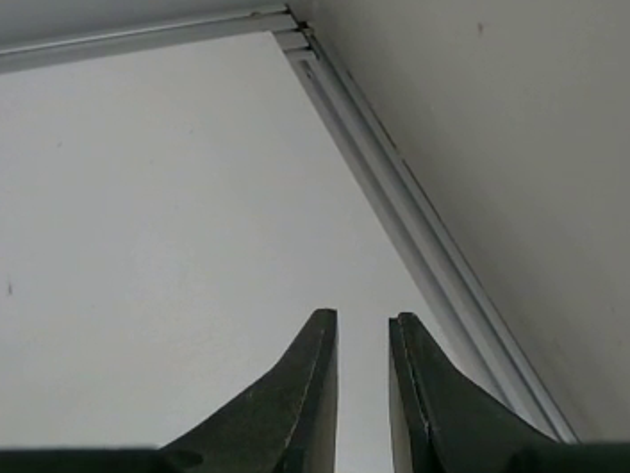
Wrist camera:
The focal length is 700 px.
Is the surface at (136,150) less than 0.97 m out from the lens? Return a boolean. true
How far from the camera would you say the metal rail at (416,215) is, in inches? ~23.6 in
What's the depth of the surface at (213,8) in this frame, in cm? ~72.5 cm
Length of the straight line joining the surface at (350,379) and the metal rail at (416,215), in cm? ~17.6 cm
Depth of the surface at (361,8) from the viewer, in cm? ~65.1 cm
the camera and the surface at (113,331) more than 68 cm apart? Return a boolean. false
